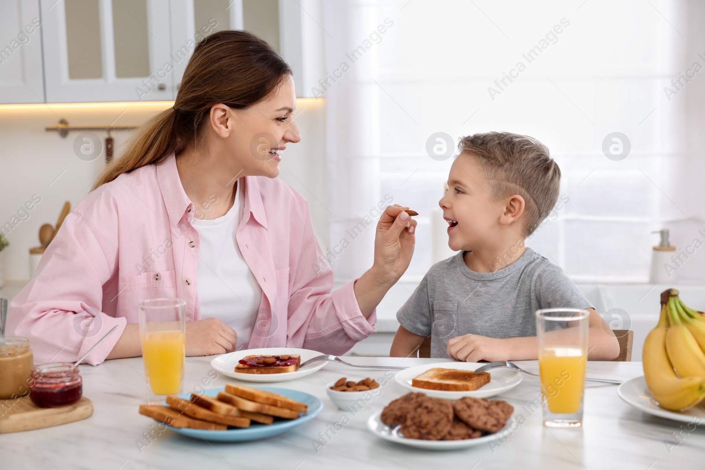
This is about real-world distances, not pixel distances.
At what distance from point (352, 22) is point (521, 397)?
6.78 feet

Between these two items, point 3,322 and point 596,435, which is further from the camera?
point 3,322

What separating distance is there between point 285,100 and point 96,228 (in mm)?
556

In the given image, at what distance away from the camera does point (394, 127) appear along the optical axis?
8.76 ft

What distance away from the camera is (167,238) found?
4.73 ft

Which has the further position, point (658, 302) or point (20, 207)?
point (20, 207)

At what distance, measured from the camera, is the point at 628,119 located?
2.51 m

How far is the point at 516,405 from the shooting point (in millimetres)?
897

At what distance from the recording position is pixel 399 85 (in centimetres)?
265

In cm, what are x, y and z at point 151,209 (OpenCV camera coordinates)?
(-48, -6, 145)

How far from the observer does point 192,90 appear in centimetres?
156

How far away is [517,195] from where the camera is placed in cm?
147

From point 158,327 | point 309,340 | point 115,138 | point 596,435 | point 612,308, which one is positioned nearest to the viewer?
point 596,435

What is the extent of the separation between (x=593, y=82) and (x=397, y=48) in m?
0.83

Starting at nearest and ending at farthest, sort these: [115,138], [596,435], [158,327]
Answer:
[596,435] < [158,327] < [115,138]

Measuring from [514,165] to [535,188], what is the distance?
82 mm

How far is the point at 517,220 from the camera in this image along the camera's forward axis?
1.48m

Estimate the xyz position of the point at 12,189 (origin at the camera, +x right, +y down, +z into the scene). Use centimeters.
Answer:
(-163, -22, 292)

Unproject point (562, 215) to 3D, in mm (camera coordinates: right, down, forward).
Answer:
(880, -81, 2559)

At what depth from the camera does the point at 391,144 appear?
8.79 ft

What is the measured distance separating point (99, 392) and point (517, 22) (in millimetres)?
2222

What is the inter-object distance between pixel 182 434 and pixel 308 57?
2.07m

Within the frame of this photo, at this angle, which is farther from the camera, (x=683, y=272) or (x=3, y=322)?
(x=683, y=272)
